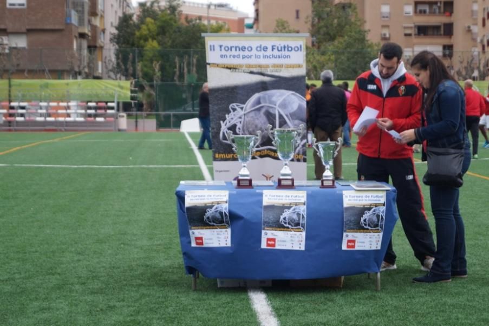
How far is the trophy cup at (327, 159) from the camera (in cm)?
673.4
